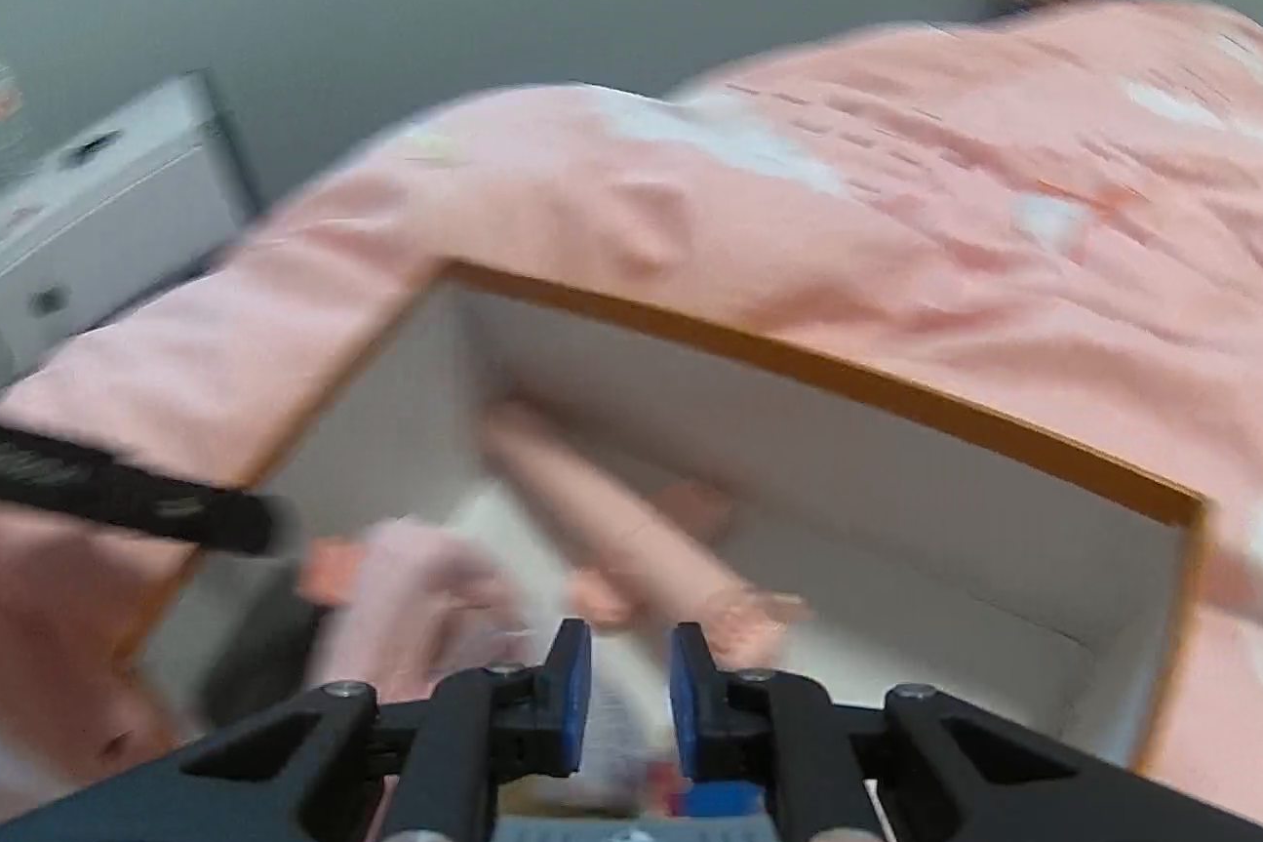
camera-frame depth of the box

25.1 centimetres

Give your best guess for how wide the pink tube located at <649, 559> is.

3.2 centimetres

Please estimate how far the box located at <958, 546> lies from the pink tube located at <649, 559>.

11.7 centimetres

